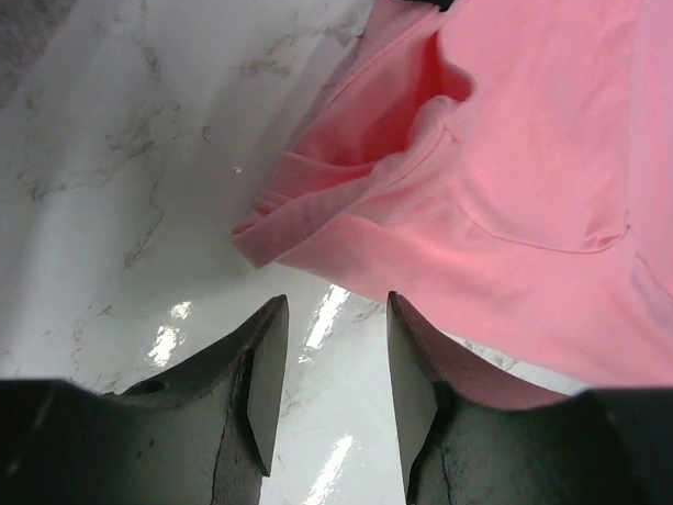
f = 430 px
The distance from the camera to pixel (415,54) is 0.149 m.
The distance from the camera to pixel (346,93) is 0.147 m.
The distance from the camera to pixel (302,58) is 0.139 m.
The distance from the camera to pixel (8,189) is 0.115 m.
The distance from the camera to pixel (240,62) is 0.131 m.
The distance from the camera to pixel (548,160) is 0.208 m.
